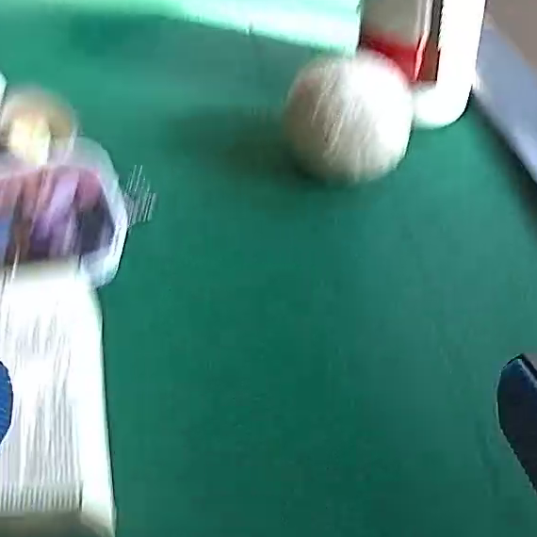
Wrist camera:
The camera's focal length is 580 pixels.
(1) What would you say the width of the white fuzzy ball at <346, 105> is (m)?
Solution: That'd be about 0.071 meters.
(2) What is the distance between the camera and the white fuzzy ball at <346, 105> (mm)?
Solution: I'd say 299 millimeters.
